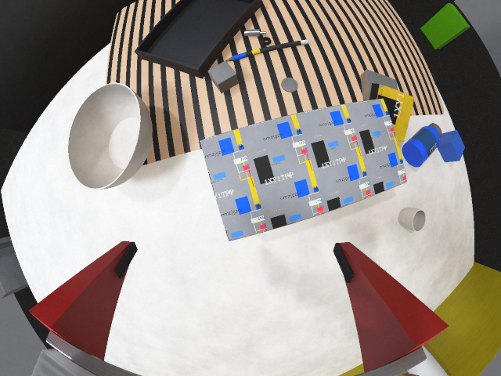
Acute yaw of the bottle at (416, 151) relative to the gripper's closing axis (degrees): 33°
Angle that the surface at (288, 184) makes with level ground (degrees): 0°
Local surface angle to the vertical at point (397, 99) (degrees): 60°
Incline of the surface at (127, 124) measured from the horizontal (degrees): 0°
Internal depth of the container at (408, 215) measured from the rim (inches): 1.3 in
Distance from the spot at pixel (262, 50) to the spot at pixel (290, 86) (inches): 2.8 in
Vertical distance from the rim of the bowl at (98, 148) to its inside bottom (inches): 2.6 in
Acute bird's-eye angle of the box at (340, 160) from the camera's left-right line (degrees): 16°
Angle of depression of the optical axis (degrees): 88°
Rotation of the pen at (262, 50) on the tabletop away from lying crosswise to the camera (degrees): 19°
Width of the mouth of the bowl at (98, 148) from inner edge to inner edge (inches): 5.3 in
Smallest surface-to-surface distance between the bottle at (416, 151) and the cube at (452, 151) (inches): 0.8 in
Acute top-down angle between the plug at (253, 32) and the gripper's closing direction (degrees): 0°
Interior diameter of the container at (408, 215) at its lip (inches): 1.2 in
